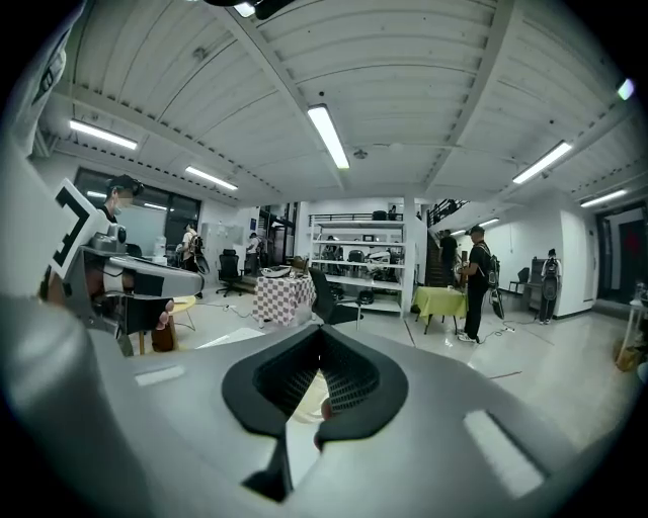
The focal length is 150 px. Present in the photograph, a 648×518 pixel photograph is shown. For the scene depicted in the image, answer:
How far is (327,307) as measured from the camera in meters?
1.64

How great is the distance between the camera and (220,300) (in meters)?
2.99

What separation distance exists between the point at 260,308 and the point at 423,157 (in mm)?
3665

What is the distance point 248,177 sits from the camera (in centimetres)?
326.4

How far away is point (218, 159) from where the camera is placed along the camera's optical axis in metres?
2.42

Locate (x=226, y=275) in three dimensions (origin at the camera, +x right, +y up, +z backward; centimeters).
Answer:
(-261.2, -59.5, -371.9)

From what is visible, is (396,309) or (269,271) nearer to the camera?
(269,271)

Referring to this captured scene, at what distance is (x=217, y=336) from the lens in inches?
67.27

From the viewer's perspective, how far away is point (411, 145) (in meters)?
1.83

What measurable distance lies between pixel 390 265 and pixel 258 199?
441.0 cm

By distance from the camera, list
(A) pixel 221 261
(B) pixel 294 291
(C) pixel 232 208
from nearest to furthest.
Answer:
(B) pixel 294 291 < (A) pixel 221 261 < (C) pixel 232 208

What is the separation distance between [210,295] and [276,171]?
335.3 cm

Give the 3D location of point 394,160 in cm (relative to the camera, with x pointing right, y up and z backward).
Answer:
(132.1, 173.3, -243.4)

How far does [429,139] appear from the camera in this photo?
1699mm

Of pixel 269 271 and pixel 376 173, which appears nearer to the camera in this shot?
pixel 269 271

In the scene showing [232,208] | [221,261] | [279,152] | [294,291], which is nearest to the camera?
[294,291]

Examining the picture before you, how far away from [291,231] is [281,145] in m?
3.69

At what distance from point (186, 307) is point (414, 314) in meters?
3.67

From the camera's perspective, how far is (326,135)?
1.56 m

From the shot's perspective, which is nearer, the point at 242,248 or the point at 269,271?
the point at 269,271

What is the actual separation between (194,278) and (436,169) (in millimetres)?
3449

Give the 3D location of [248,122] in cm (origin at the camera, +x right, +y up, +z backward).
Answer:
(-107.7, 189.5, -168.1)

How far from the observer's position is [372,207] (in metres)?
6.00
